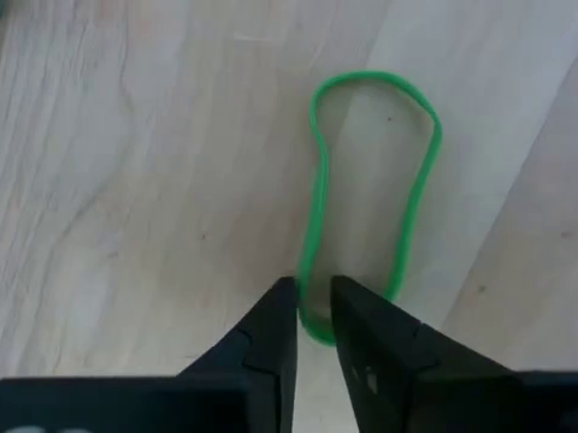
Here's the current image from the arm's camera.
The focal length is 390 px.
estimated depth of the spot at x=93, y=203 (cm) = 9.7
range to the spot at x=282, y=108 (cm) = 8.9
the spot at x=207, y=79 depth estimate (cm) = 8.8
